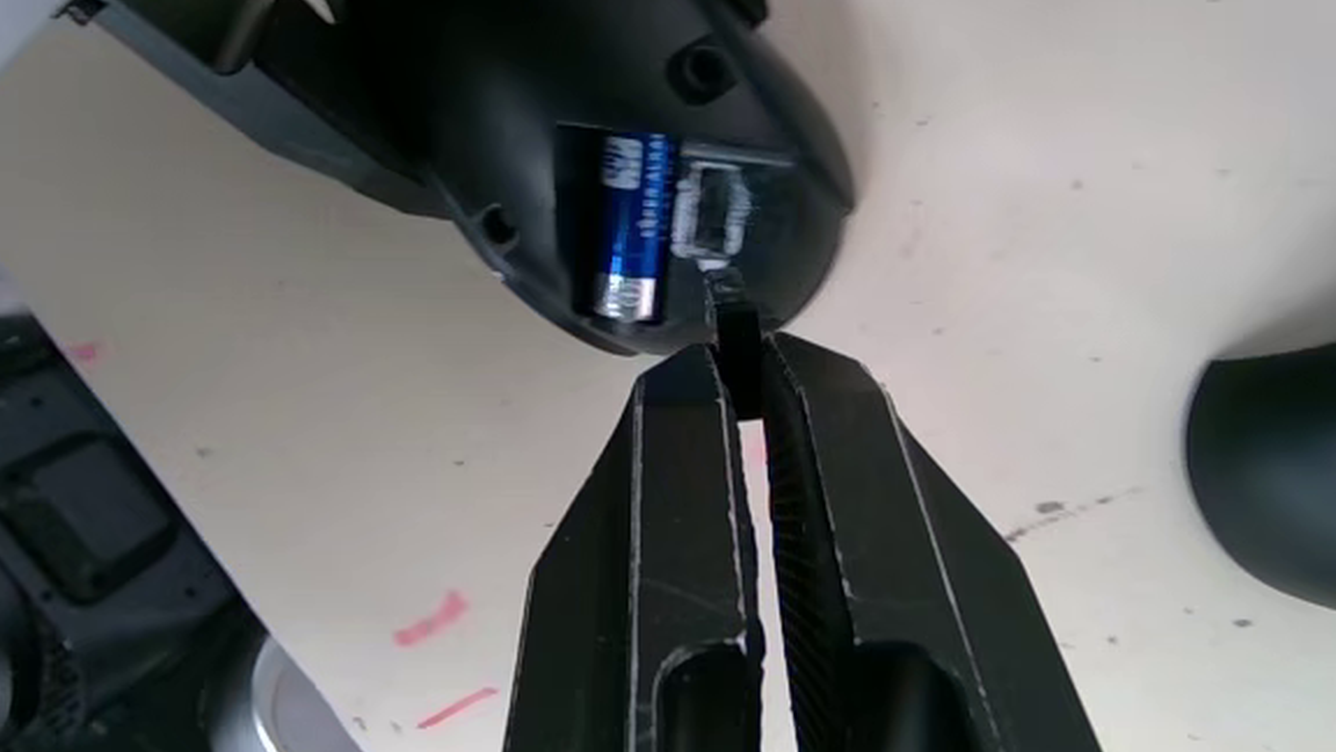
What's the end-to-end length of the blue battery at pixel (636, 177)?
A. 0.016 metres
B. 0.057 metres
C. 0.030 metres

C.

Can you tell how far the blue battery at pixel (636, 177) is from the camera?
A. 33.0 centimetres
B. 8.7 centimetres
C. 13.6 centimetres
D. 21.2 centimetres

C.

